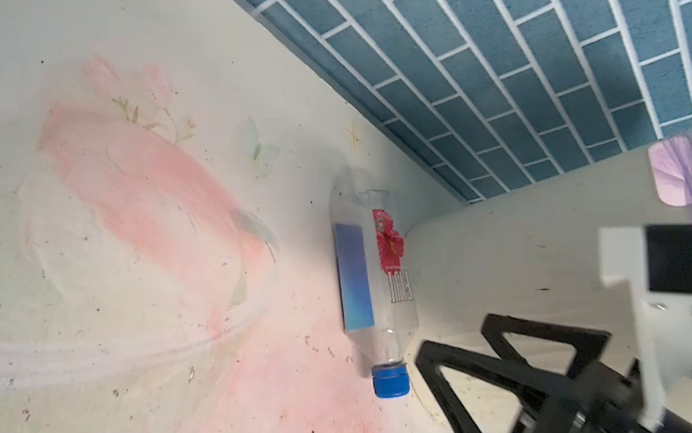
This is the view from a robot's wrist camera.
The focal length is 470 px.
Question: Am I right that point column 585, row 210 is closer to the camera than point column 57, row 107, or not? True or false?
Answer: false

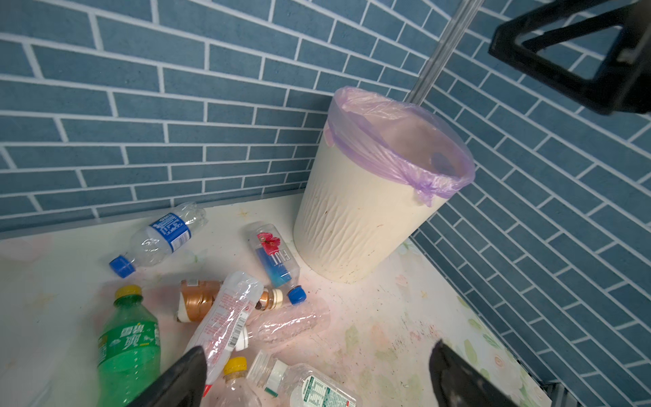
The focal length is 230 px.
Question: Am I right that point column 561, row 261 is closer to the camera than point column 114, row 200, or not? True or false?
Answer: false

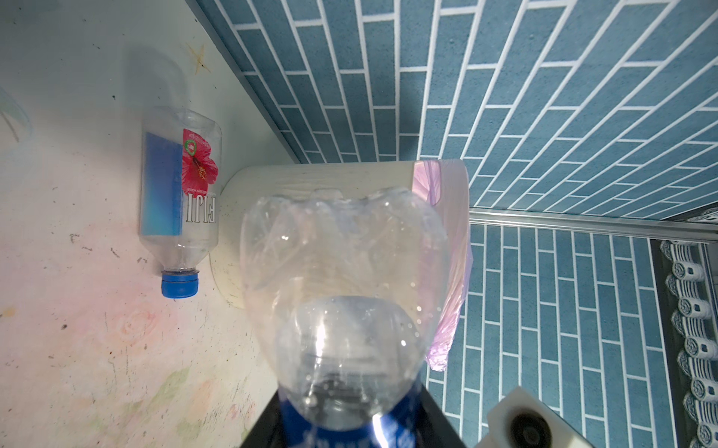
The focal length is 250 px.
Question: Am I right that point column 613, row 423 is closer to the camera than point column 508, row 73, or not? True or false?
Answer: false

